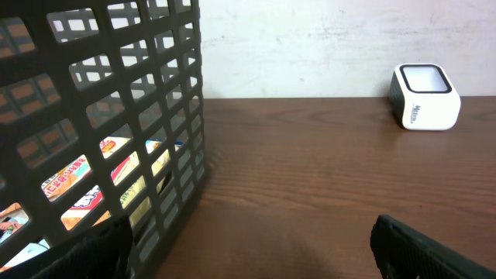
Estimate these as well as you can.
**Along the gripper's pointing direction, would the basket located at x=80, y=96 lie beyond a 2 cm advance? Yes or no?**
Yes.

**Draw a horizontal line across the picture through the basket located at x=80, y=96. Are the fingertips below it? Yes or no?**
Yes.

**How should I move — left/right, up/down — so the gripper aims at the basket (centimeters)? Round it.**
Left 8 cm, up 4 cm.

